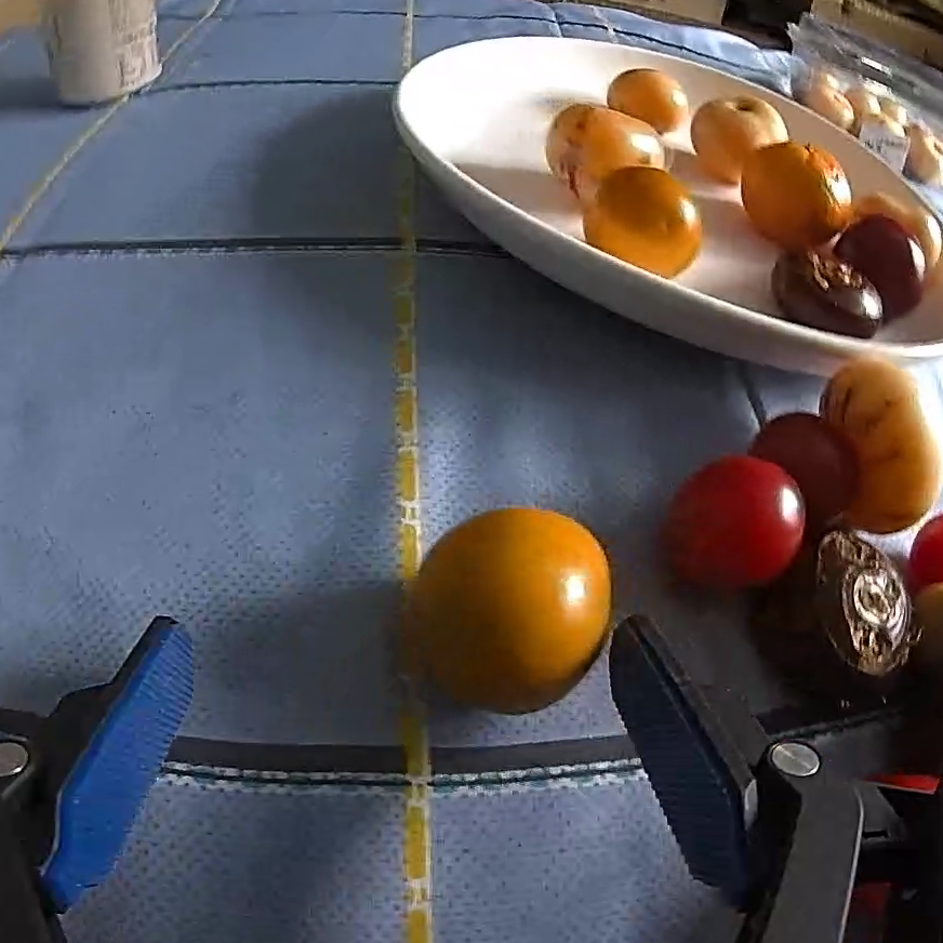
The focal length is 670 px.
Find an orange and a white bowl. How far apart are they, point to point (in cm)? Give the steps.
Orange: pixel (512, 594), depth ≈ 10.6 cm
White bowl: pixel (476, 110), depth ≈ 26.6 cm
Gap in the image plane ≈ 17.3 cm
Depth gap = 26.6 - 10.6 = 16.0 cm
Distance = √(gap in the image plane² + depth gap²) = √(17.3² + 16.0²) = 23.6 cm
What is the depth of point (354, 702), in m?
0.126
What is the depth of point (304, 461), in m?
0.162
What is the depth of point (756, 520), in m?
0.126
